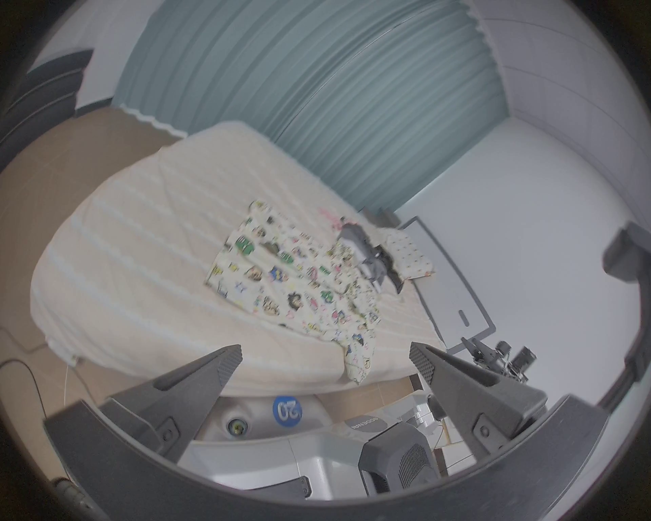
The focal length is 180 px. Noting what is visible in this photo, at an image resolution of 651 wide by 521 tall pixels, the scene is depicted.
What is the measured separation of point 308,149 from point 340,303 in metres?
1.490

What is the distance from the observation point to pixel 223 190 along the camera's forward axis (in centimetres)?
49.5

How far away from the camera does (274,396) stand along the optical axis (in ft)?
1.327

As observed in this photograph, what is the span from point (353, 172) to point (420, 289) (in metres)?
1.386

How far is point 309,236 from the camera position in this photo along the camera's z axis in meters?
0.716

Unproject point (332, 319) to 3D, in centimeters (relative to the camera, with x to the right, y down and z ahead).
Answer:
(2.4, 17.5, 50.4)

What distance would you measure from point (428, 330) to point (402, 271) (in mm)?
543

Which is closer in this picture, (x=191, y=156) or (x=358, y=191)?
(x=191, y=156)

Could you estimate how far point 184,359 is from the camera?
0.211 metres

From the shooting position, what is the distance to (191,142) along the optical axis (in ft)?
1.671

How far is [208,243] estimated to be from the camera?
0.355m

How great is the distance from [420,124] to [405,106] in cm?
27.1

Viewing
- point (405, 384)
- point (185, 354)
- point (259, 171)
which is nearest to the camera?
point (185, 354)

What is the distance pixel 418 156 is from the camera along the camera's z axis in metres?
1.661

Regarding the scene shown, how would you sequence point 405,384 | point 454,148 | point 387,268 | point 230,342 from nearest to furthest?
point 230,342, point 387,268, point 405,384, point 454,148

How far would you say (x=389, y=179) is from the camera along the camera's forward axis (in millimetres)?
1877

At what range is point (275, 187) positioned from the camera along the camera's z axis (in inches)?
29.89

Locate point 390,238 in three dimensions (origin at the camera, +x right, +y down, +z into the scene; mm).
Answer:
(683, -224, 1744)

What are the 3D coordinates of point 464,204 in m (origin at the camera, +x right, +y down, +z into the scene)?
(1.502, -0.598, 1.535)

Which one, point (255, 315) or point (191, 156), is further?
point (191, 156)

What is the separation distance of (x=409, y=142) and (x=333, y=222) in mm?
1409

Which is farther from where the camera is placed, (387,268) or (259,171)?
(387,268)

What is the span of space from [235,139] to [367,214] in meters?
1.753
